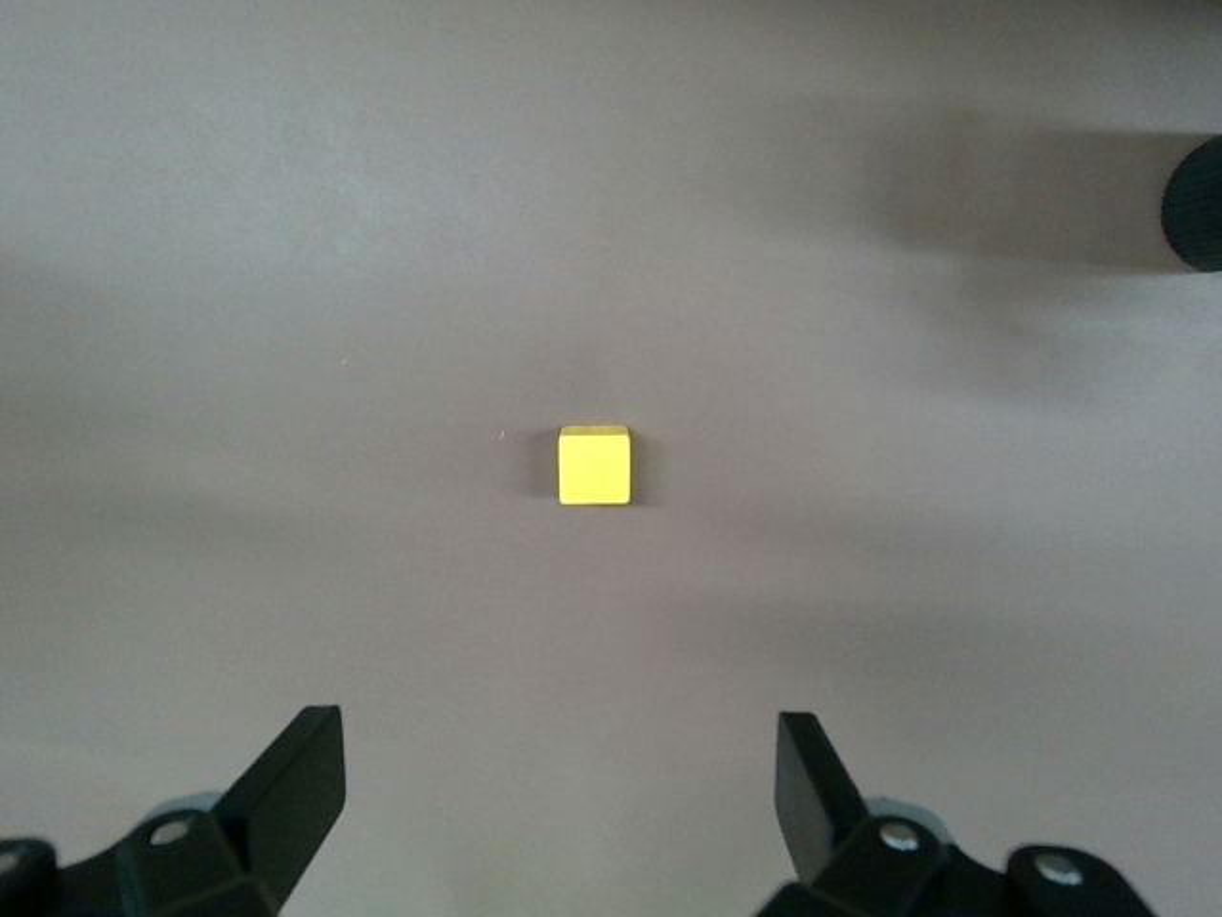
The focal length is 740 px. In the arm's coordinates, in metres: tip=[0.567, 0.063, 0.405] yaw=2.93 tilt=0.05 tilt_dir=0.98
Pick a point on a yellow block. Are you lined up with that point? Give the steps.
Yellow block: at (596, 453)
Spot straight below the gripper: (603, 467)
Gap right in the picture ≈ -0.004 m
Gap up in the picture ≈ 0.009 m
Picture right, in the arm's axes = (cos(yaw), sin(yaw)) = (cos(2.93), sin(2.93)) = (-0.978, 0.210)
Picture up, in the arm's axes = (-sin(yaw), cos(yaw)) = (-0.210, -0.978)
Move = gap right · picture right + gap up · picture up = -0.004 · (-0.978, 0.210) + 0.009 · (-0.210, -0.978) = (0.002, -0.010) m
Goal = tip + move = (0.567, 0.063) + (0.002, -0.010) = (0.569, 0.053) m
Distance to move = √(0.002² + (-0.010)²) = 0.010 m
Lined up (within 0.02 m)? 0.010 < 0.02, so yes
